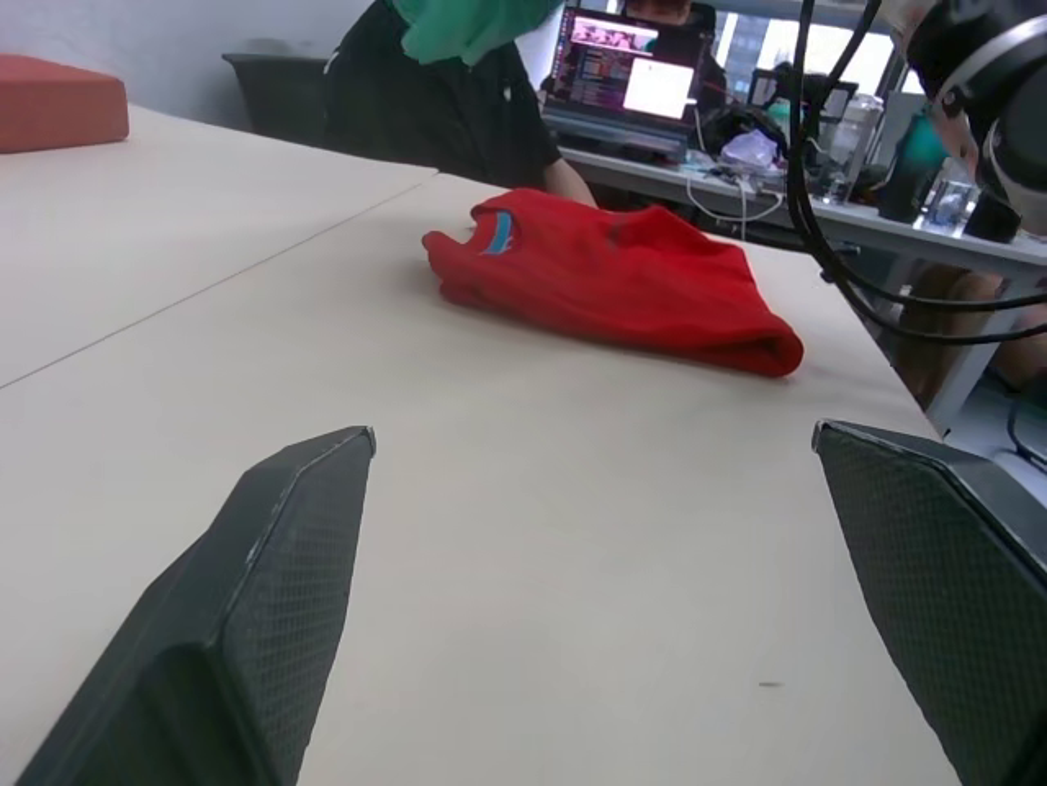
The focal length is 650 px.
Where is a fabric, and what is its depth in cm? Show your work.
Location: (445, 115)
Opposite edges: (328, 68), (538, 114)
Size in the image = √((538 - 328)² + (114 - 68)²) = 215 px
Real size ≈ 30.2 cm
Depth = focal length · real size / size in the image = 650 · 30.2 / 215 = 91.3 cm
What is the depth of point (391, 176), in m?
0.670
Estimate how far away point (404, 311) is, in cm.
34.6
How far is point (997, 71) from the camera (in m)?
0.281
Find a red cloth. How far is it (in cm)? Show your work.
Location: (633, 279)
Opposite edges: (430, 233), (762, 302)
Size in the image = √((762 - 430)² + (302 - 233)²) = 339 px
Real size ≈ 21.2 cm
Depth = focal length · real size / size in the image = 650 · 21.2 / 339 = 40.6 cm
